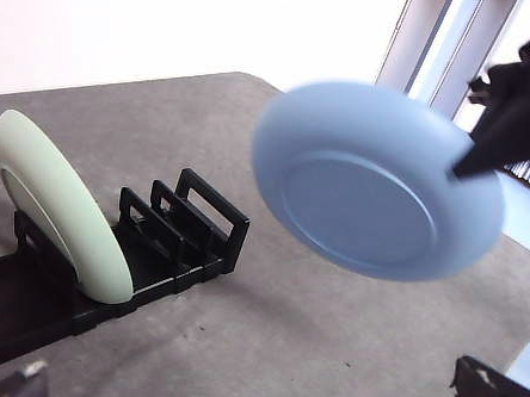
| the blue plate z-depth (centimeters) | 35.4 |
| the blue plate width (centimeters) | 18.0 |
